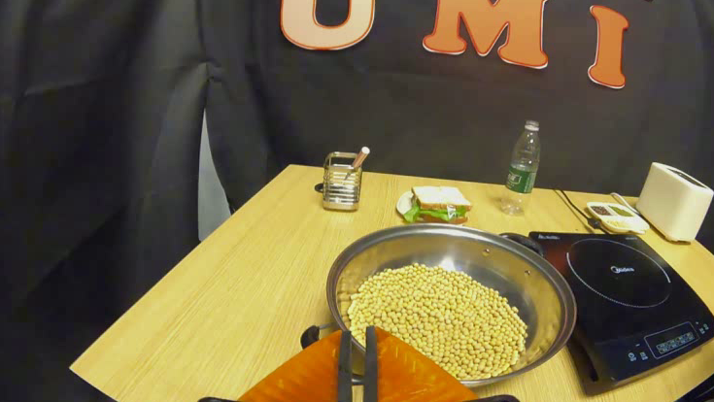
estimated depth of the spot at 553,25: 0.60 m.
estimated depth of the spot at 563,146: 0.77 m.
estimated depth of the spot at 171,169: 0.76 m.
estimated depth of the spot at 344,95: 0.82 m.
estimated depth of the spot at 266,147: 0.99 m.
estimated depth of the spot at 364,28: 0.72 m.
